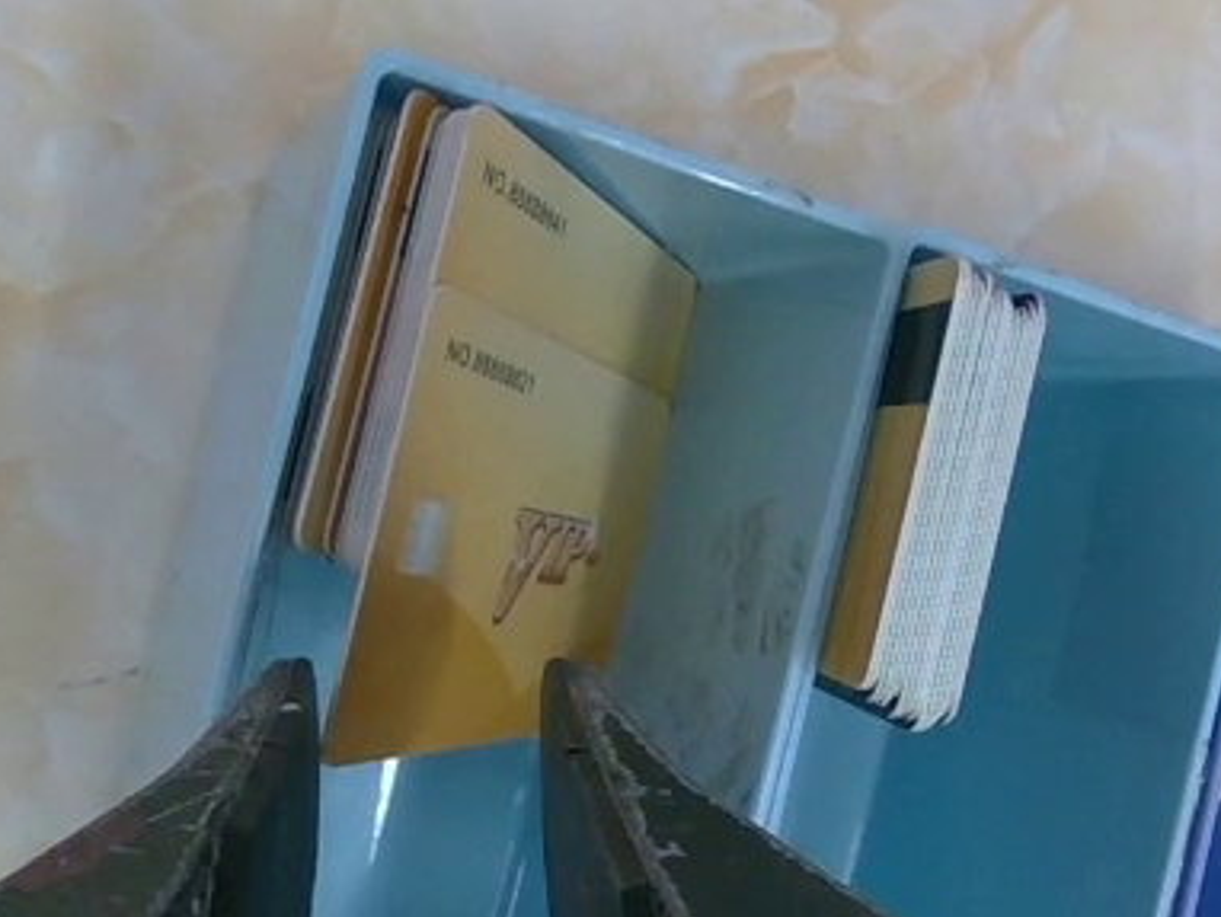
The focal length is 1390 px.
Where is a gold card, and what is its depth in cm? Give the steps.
Position in the image: (528, 452)
Edges: (459, 746), (554, 342)
Size in pixels = sqrt((554 - 459)^2 + (746 - 342)^2) = 415 px
Actual size ≈ 5.2 cm
Depth = focal length * actual size / size in pixels = 1390 * 5.2 / 415 = 17.4 cm
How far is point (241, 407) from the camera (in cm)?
22.4
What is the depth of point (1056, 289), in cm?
18.5
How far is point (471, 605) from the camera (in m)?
0.169
